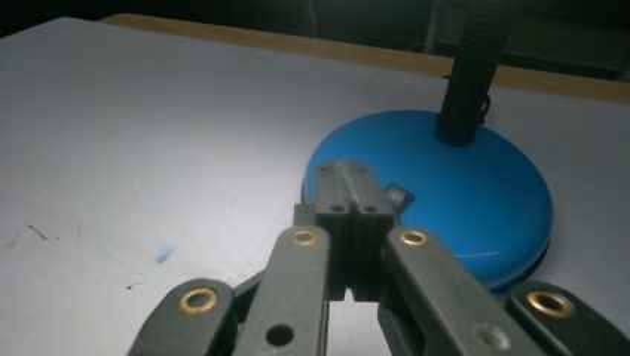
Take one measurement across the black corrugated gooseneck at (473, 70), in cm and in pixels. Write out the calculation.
True size ≈ 2.2 cm
Edges: (454, 65), (494, 76)
Size in the image = √((494 − 454)² + (76 − 65)²) = 41 px
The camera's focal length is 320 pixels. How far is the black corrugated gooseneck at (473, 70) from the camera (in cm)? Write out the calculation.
Distance from the camera = focal length × true size ÷ size in the image = 320 × 2.2 ÷ 41 = 17.2 cm
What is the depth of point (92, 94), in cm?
32.2
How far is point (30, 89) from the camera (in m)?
0.33
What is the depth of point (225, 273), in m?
0.17
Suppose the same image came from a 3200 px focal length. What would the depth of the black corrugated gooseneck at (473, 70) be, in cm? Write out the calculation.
Distance from the camera = focal length × true size ÷ size in the image = 3200 × 2.2 ÷ 41 = 171.7 cm
